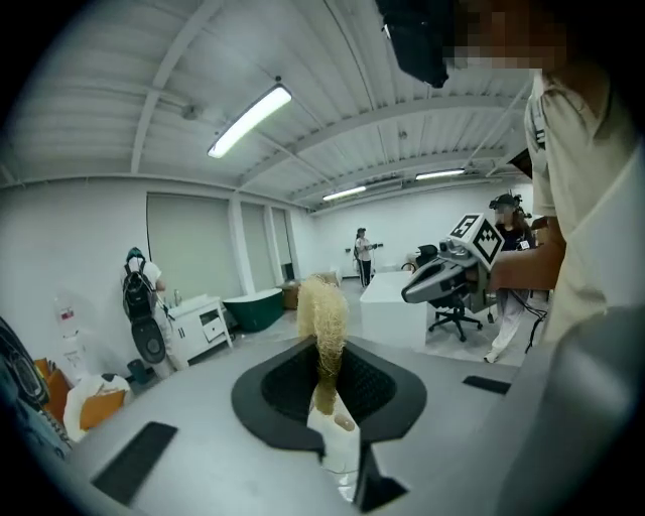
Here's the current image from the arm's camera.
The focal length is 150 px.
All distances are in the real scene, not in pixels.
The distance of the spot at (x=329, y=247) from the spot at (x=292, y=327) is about 345 cm.
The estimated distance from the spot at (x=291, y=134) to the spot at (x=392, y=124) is 151 cm.
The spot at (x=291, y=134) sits 179 cm from the camera.
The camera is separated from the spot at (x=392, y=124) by 171 cm.
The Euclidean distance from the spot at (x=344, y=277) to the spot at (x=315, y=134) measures 443 cm.
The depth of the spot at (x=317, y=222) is 547 cm.
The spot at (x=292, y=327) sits 249 cm from the camera.
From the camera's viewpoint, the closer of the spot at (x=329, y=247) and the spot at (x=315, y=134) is the spot at (x=315, y=134).
